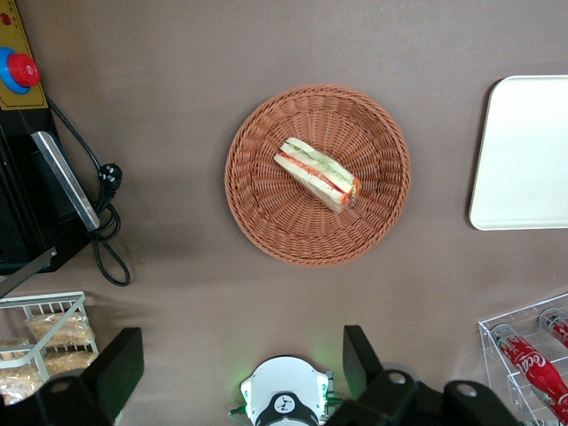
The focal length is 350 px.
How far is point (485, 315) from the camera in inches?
27.88

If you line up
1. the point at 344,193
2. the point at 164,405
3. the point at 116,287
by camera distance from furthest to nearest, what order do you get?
the point at 164,405
the point at 116,287
the point at 344,193

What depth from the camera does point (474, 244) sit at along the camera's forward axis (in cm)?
65.3

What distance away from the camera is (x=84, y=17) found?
1.656 feet

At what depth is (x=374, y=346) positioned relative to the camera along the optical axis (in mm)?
724

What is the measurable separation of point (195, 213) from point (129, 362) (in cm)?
49.5

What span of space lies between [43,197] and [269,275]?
15.28 inches

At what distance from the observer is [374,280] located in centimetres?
67.1

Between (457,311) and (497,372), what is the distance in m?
0.198

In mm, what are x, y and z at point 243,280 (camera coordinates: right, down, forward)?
(-82, 121, 661)

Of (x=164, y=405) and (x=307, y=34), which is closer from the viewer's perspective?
(x=307, y=34)

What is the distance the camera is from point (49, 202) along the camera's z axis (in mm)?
521

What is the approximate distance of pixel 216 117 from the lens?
55.9cm

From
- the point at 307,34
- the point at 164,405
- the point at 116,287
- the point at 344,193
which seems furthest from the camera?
the point at 164,405

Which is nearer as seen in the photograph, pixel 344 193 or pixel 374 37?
pixel 344 193

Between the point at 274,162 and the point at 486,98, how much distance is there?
366 millimetres

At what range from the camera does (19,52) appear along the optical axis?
47.4 centimetres

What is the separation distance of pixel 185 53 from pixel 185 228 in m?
0.289

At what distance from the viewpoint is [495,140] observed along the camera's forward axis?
58.5 cm

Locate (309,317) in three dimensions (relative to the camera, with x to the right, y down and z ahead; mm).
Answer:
(46, 201, 694)

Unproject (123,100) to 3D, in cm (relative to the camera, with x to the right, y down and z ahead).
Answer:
(-25.9, -18.6, 54.5)

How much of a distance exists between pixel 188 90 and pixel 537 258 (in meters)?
0.715

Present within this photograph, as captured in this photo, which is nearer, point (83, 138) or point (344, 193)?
point (344, 193)
